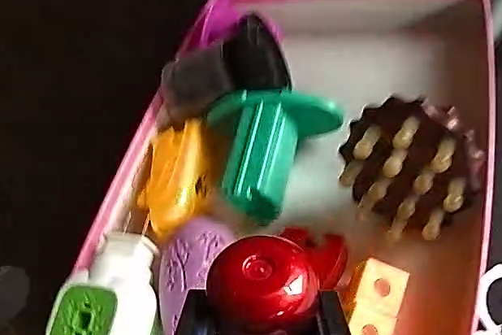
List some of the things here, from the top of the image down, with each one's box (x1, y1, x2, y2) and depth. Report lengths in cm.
green plastic toy: [206, 90, 344, 225], 24.7 cm
yellow plastic toy: [137, 118, 211, 241], 25.5 cm

